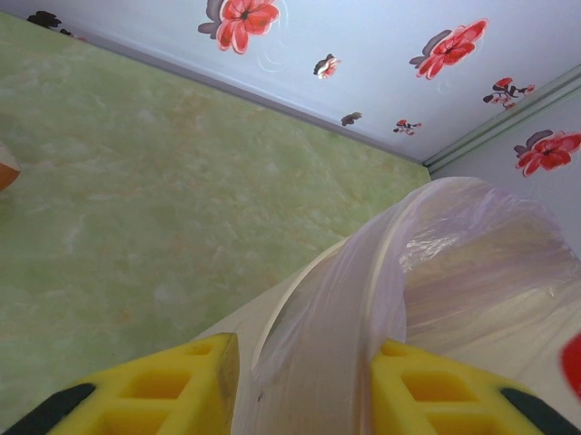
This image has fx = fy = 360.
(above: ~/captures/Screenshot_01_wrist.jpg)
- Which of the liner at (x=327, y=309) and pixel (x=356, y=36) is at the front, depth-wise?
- The liner at (x=327, y=309).
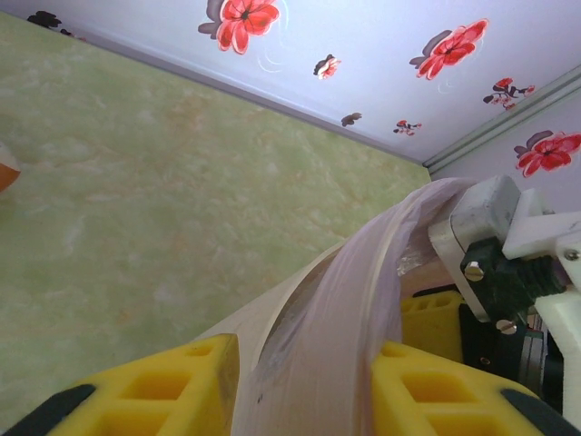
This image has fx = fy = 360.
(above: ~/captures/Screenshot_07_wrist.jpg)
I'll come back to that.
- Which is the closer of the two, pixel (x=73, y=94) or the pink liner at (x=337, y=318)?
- The pink liner at (x=337, y=318).
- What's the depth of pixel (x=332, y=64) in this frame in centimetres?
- Roughly 55.4 centimeters.
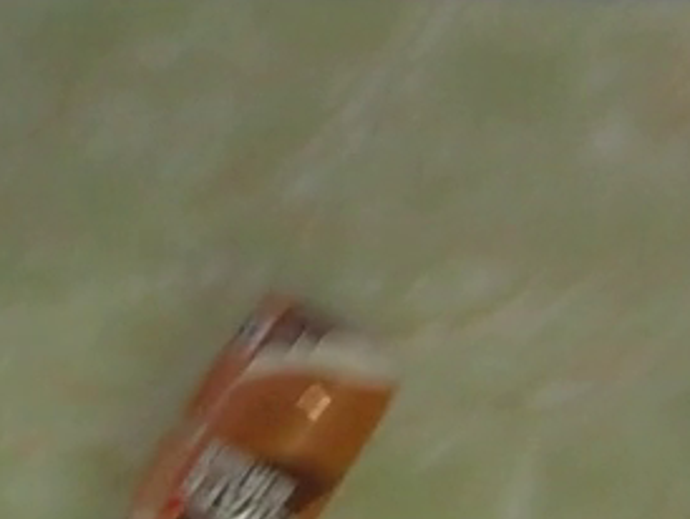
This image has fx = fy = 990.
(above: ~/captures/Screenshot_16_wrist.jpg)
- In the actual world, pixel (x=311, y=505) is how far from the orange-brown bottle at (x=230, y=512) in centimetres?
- Roughly 2.8 centimeters.
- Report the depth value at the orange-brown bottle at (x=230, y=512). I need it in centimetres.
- Roughly 30.0 centimeters.
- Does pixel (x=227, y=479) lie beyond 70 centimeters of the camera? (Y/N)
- N.
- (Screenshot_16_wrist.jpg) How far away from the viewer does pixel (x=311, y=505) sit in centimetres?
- Roughly 31.4 centimeters.
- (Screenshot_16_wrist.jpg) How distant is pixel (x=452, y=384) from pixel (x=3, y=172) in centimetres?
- Roughly 20.0 centimeters.
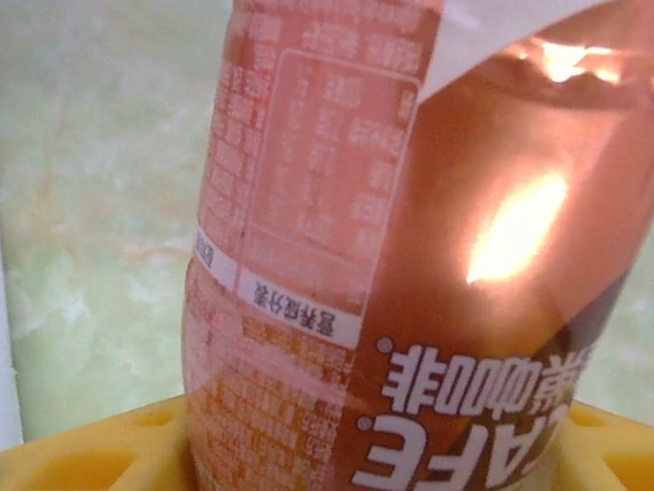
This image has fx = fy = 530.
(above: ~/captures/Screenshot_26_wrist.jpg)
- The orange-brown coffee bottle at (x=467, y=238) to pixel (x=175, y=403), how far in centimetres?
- Roughly 5.7 centimeters.
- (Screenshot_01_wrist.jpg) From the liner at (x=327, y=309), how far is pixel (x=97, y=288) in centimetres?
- Roughly 29.8 centimeters.
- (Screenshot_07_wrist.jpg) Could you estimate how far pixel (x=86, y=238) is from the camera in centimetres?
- Roughly 33.5 centimeters.
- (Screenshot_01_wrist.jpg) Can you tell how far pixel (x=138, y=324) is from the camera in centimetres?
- Roughly 33.0 centimeters.
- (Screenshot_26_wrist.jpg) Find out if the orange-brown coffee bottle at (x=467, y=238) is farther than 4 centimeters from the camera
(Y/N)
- Y.
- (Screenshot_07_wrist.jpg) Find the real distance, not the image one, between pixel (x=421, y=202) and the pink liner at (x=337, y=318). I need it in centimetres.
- Roughly 5.9 centimeters.
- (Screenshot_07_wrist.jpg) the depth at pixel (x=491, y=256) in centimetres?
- Roughly 10.2 centimeters.
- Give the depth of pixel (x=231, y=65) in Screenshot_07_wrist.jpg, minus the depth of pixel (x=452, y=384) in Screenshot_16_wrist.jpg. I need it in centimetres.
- 14.0 centimeters.
